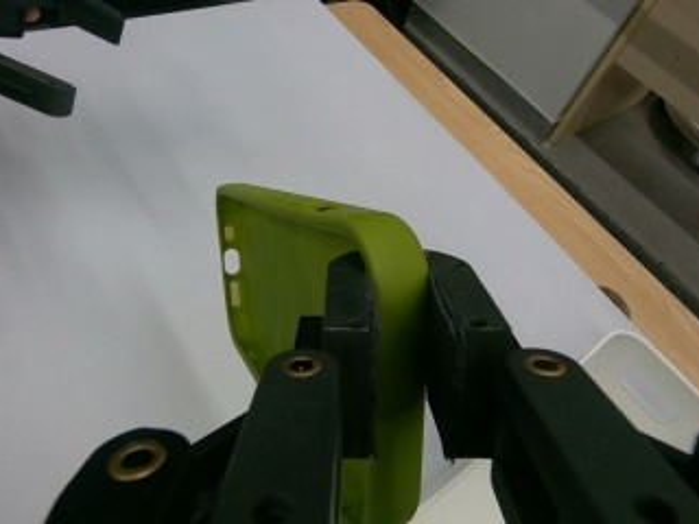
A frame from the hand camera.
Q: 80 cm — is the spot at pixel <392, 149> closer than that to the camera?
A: Yes.
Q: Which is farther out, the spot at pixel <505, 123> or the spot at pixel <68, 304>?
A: In terms of distance to the camera, between the spot at pixel <505, 123> and the spot at pixel <68, 304> the larger belongs to the spot at pixel <505, 123>.
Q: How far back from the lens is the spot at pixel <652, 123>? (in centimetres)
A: In camera coordinates, the spot at pixel <652, 123> has a depth of 181.3 cm.
